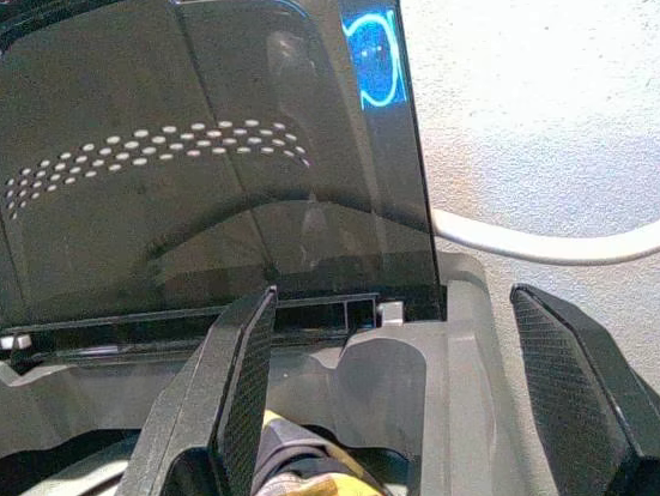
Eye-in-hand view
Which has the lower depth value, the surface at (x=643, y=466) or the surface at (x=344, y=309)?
The surface at (x=643, y=466)
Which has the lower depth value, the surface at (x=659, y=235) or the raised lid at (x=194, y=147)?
The surface at (x=659, y=235)
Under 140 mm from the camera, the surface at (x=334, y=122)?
No
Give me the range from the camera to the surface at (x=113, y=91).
357 mm
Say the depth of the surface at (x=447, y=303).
336 mm
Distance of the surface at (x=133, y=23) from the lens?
330 mm
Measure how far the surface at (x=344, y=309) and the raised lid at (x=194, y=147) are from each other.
164 mm
